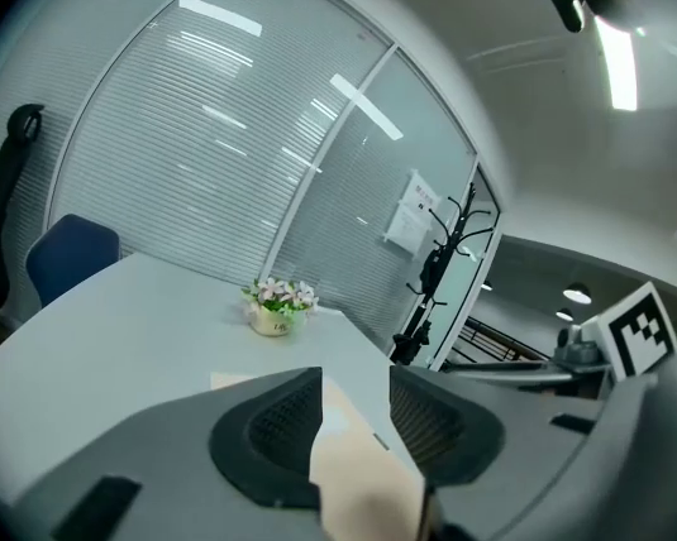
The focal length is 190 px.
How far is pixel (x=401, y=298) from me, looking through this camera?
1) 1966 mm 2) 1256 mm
2)
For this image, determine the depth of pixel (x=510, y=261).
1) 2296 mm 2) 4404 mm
2)
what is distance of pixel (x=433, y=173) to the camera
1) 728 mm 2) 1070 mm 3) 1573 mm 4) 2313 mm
2)
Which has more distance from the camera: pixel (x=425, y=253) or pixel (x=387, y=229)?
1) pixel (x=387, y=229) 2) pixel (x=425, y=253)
2)
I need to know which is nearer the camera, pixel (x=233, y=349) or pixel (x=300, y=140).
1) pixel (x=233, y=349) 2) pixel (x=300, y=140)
1)
